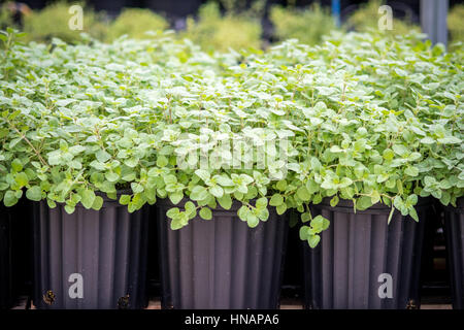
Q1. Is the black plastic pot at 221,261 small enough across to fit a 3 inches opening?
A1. No.

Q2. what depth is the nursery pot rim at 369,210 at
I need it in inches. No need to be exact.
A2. 34

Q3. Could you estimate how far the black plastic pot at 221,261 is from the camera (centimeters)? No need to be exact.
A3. 89

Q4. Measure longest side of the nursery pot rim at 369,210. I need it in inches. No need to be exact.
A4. 6

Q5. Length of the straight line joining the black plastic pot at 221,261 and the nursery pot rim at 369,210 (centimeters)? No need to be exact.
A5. 20

